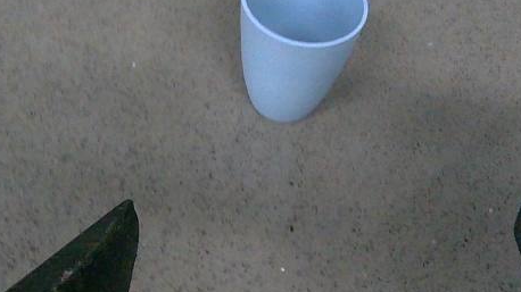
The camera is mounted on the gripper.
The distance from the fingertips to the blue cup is 9.8in.
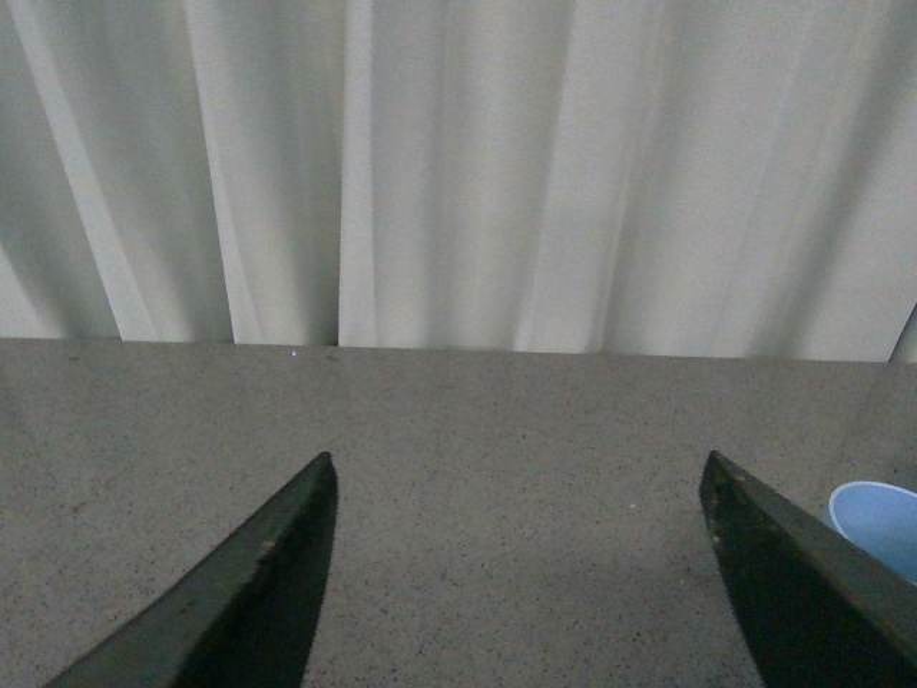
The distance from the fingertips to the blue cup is 14.2in.
